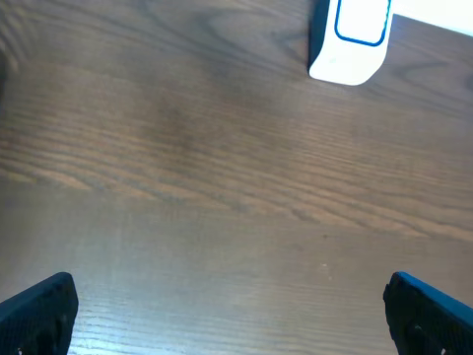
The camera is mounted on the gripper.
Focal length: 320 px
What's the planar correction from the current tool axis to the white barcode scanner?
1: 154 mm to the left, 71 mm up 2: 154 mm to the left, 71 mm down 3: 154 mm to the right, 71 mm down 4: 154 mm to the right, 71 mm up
4
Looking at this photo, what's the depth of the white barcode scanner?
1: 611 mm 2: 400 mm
2
